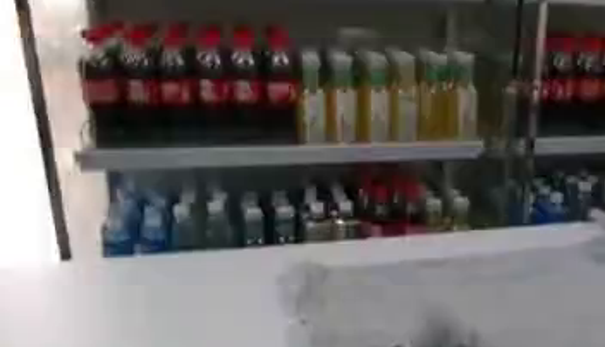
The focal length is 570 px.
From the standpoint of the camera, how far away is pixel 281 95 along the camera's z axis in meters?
1.271

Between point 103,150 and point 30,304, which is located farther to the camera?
point 103,150

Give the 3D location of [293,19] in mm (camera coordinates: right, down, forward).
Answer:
(-16, -397, 1541)

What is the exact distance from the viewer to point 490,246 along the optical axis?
0.514m

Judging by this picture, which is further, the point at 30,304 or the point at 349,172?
the point at 349,172

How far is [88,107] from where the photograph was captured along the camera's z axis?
125.6cm

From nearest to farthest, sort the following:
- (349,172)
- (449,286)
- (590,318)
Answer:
(590,318), (449,286), (349,172)

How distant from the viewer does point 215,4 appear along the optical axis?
1.500 metres

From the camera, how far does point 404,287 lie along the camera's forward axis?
43.6 cm

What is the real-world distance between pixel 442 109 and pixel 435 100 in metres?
0.026

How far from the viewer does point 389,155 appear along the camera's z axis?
129.8 cm

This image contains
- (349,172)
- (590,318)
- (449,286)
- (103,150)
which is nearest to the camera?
(590,318)

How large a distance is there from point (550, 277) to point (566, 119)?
1.063 metres

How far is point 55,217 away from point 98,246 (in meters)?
0.175

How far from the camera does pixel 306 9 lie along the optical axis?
1.538 meters

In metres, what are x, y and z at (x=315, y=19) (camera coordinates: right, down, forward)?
(0.042, -0.402, 1.549)

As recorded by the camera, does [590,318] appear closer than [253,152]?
Yes

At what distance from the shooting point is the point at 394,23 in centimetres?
158.9

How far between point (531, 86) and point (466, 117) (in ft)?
0.599

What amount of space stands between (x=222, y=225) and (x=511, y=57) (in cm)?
72.9

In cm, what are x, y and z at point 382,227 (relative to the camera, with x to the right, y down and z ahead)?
(19.2, 12.9, 133.3)

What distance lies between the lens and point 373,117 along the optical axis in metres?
1.294

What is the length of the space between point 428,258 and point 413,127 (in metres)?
0.845
